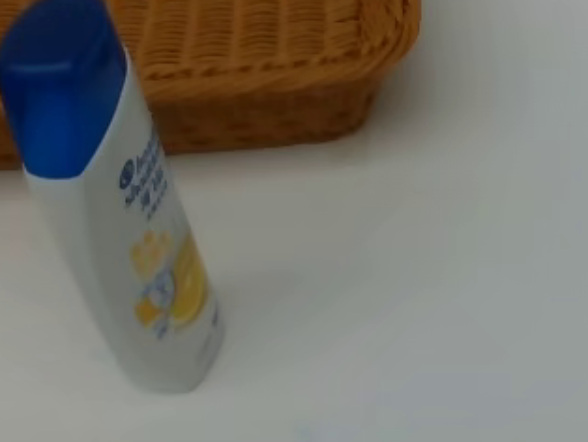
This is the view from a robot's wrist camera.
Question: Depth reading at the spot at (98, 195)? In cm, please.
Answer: 39.3

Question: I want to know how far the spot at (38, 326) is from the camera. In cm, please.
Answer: 52.6

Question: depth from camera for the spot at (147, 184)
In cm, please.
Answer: 41.2

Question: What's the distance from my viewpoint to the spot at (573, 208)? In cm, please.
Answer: 52.3

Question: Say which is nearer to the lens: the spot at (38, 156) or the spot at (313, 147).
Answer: spot at (38, 156)

